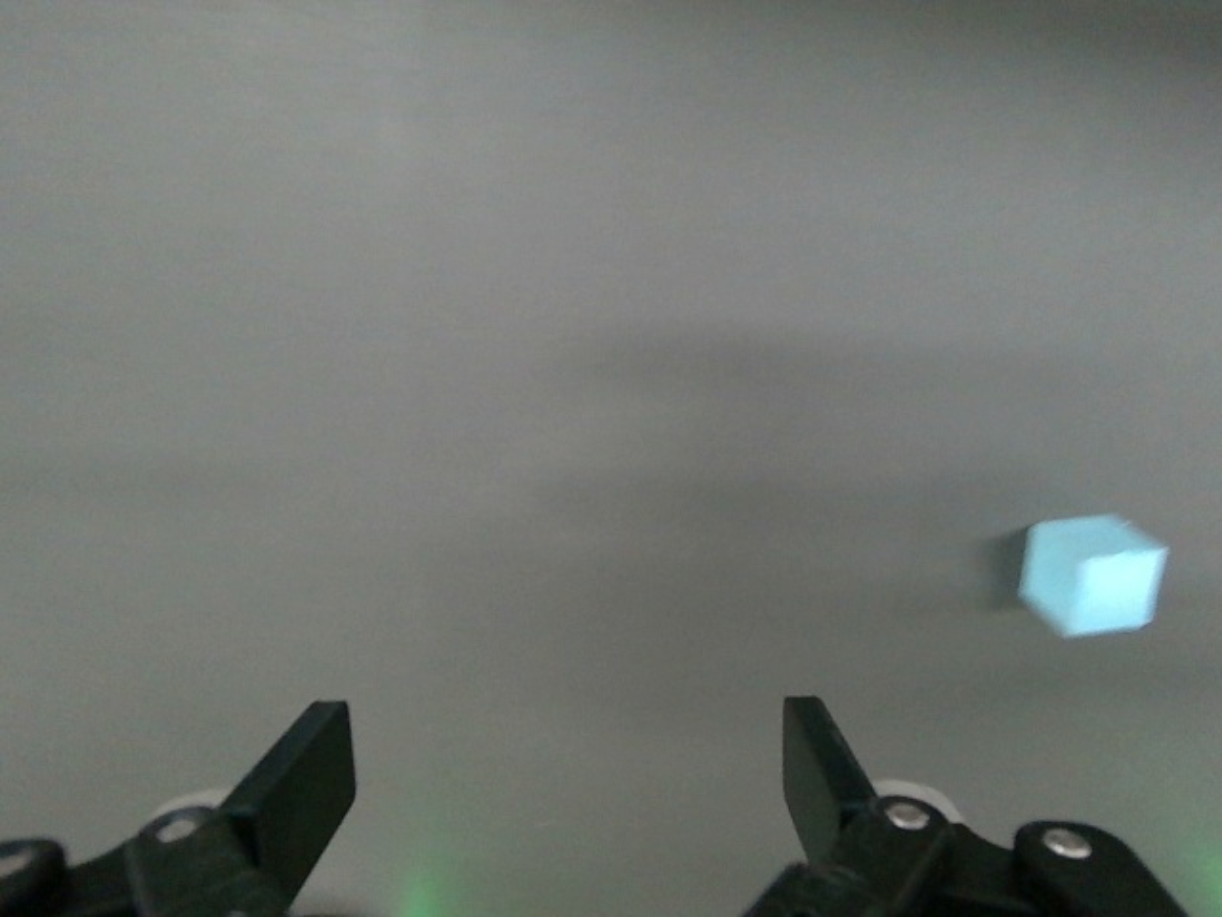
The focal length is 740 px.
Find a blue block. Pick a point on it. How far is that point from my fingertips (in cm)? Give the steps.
Where the fingertips would meet: at (570, 746), depth ≈ 16.4 cm
Blue block: at (1093, 572), depth ≈ 51.4 cm
Forward = object depth − fingertip depth = 51.4 − 16.4 = 35.0 cm
Right of the fingertips ≈ 34.4 cm
Down from the fingertips ≈ 1.2 cm
Straight-line distance = √(forward² + right² + down²) = √(35.0² + 34.4² + 1.2²) = 49.1 cm
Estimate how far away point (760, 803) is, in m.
0.639
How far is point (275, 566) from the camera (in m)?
0.529
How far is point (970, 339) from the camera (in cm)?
50.1
